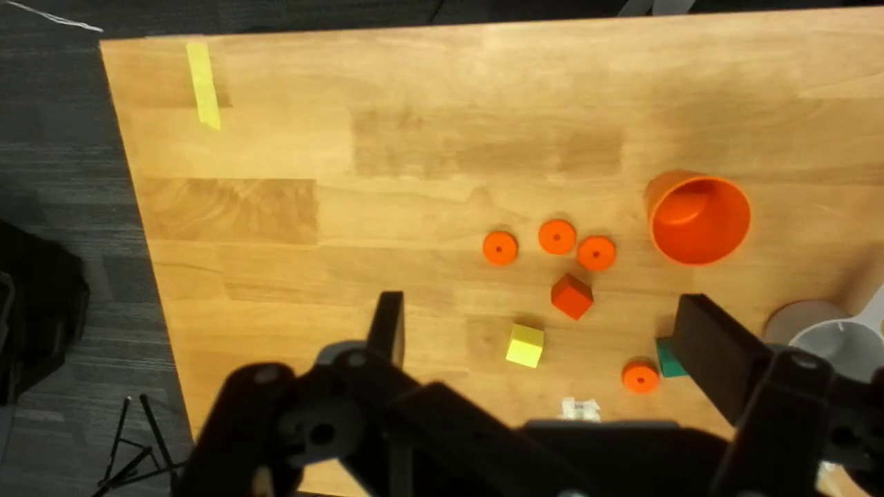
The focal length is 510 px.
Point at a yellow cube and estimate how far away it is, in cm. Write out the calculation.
Position in the image: (526, 337)
Opposite edges: (520, 364), (530, 328)
Apparent span = sqrt((530 - 520)^2 + (364 - 328)^2) = 37 px
Actual span ≈ 4.0 cm
Depth = focal length * actual span / apparent span = 510 * 4.0 / 37 = 55.1 cm
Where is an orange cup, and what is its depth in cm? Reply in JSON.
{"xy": [695, 202], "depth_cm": 48.0}
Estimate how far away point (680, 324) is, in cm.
15.7
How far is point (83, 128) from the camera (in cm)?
142.7
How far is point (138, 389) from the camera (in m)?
1.733
